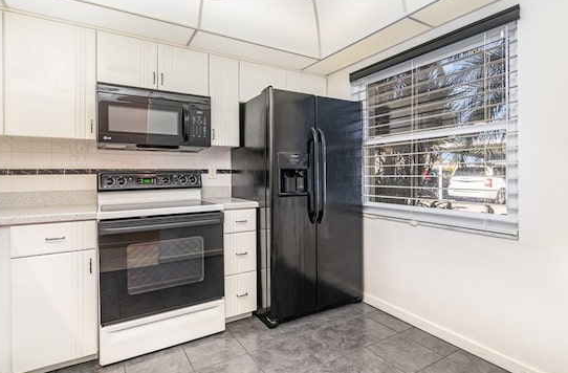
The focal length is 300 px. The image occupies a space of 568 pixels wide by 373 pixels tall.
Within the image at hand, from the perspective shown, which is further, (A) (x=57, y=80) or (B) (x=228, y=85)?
(B) (x=228, y=85)

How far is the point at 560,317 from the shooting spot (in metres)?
1.62

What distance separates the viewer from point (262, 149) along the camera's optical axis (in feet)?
7.82

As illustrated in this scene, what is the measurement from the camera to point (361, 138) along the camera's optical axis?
279 cm

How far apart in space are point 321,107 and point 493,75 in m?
1.19

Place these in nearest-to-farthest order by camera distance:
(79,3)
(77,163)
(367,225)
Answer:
(79,3), (77,163), (367,225)

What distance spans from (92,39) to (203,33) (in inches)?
30.0

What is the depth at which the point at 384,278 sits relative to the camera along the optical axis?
2.64m

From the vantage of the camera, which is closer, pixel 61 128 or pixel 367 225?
pixel 61 128

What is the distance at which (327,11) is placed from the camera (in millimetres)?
2469

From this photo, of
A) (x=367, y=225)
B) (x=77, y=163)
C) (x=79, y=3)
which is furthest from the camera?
(x=367, y=225)

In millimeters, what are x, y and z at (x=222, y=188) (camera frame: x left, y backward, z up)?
(585, -2915, -13)

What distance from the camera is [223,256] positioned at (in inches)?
90.6

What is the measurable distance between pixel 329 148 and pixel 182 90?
1295mm

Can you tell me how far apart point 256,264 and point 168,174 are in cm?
105

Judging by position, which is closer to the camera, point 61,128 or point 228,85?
point 61,128

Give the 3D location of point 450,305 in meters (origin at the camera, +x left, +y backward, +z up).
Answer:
(-1.17, -2.14, -0.83)

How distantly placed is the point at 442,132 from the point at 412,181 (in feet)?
1.46

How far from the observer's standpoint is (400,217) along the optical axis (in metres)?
2.49

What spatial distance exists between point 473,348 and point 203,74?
2.82 m

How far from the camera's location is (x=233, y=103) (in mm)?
2694

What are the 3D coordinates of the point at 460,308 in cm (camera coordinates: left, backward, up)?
(-120, -207, -83)

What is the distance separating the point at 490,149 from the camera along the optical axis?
1897 millimetres
